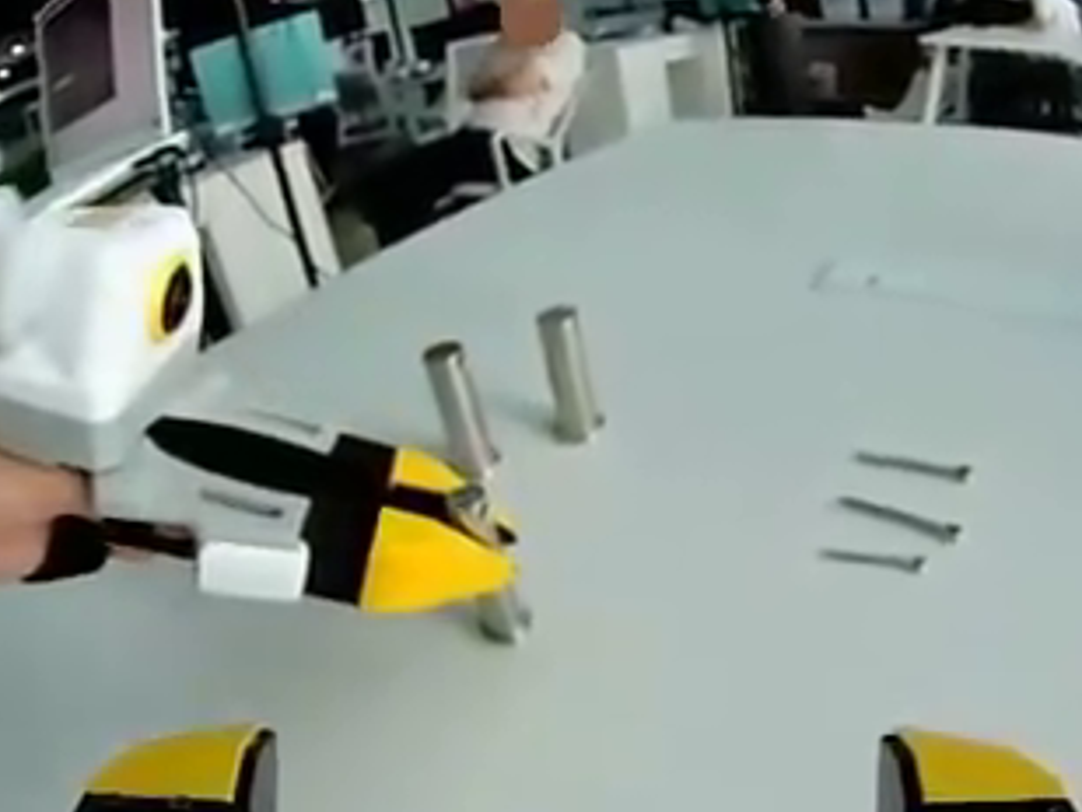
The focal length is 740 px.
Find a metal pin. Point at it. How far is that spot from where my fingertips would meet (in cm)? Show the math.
Where the fingertips would meet: at (563, 751), depth ≈ 12.5 cm
Metal pin: at (558, 327), depth ≈ 33.5 cm
Ahead = object depth − fingertip depth = 33.5 − 12.5 = 21.0 cm
Right of the fingertips ≈ 0.4 cm
Down from the fingertips ≈ -10.0 cm
Distance = √(ahead² + right² + down²) = √(21.0² + 0.4² + (-10.0)²) = 23.3 cm
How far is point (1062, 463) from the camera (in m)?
0.268
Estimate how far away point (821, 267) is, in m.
0.495
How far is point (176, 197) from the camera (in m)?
0.809
